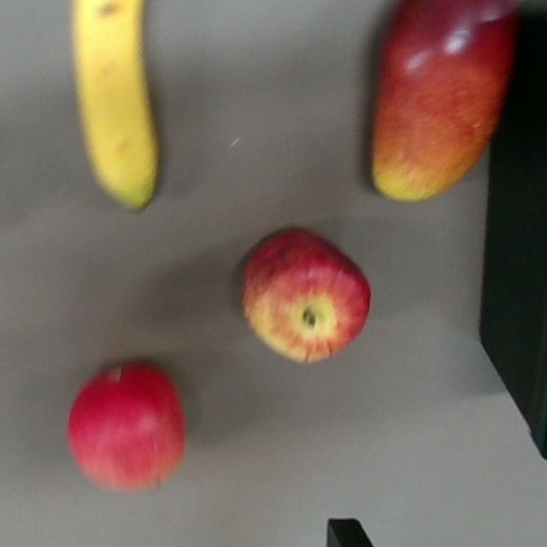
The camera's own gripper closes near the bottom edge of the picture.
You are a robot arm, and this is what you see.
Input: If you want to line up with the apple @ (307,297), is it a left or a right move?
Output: right
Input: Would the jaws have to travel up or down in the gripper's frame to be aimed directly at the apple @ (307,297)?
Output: up
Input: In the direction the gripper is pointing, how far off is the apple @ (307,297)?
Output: 0.181 m
